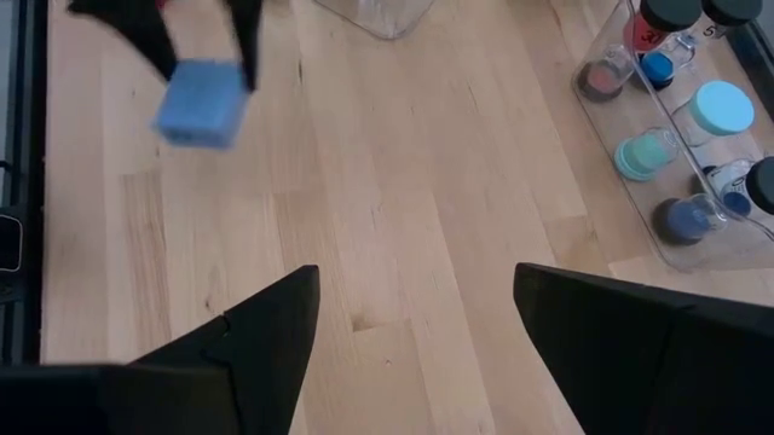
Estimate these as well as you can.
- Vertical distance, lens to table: 335 millimeters
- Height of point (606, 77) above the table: 26 millimeters
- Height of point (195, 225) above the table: 0 millimeters
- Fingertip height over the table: 226 millimeters
